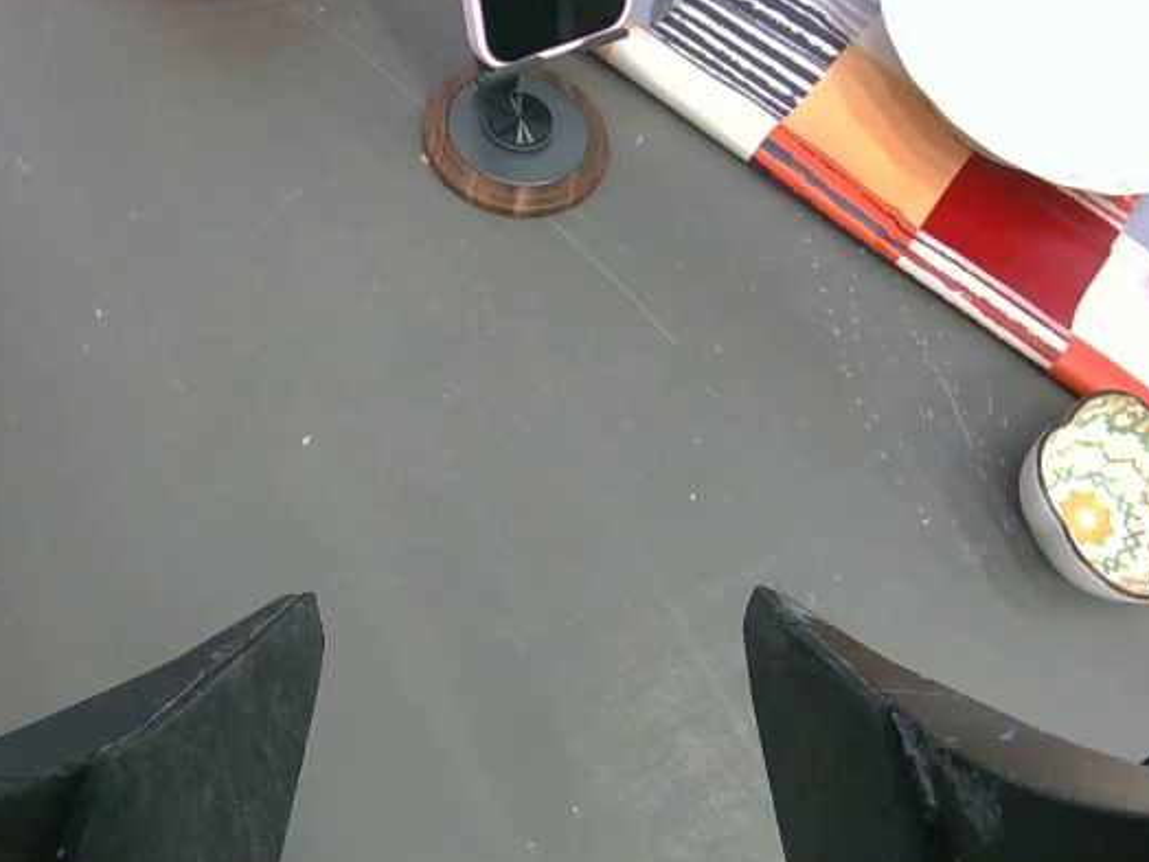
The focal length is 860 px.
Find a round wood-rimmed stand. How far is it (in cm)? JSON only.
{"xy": [520, 145], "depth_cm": 41.7}
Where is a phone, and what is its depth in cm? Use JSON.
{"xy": [520, 18], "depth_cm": 34.7}
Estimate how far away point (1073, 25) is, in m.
0.495
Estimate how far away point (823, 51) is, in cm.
47.7
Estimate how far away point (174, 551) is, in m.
0.337
